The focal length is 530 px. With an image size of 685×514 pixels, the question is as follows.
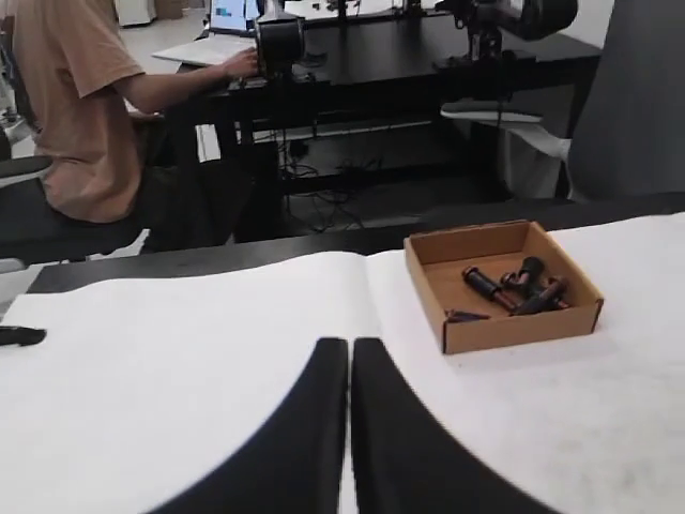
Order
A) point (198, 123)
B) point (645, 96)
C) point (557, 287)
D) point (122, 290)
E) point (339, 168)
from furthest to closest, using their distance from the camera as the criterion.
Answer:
point (339, 168), point (198, 123), point (645, 96), point (122, 290), point (557, 287)

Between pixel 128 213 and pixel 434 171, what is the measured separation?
52.99 inches

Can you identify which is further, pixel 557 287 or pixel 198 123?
pixel 198 123

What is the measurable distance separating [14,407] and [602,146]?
1.177 metres

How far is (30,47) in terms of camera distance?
1178mm

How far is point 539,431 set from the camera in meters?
0.412

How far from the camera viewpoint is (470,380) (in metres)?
0.459

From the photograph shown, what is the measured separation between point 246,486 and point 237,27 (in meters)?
1.944

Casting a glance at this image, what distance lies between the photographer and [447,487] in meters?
0.064

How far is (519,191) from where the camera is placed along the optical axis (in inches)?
78.05

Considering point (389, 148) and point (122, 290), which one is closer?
point (122, 290)

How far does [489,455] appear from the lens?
0.396 metres

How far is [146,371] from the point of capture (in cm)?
49.7

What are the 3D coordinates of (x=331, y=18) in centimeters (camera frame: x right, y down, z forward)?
(-4.8, -85.1, 209.7)

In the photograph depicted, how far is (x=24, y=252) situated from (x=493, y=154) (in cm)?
174.2

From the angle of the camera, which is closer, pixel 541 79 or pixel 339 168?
pixel 541 79

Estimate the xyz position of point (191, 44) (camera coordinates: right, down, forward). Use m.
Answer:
(-0.522, -0.651, 1.823)

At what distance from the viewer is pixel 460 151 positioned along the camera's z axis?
251.3 centimetres

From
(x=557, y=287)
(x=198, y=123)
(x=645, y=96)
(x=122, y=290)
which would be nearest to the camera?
(x=557, y=287)

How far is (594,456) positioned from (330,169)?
2.203 m

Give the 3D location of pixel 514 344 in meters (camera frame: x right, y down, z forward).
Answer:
(0.158, 0.102, 0.491)

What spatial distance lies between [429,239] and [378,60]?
1051 millimetres

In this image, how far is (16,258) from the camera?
4.580ft
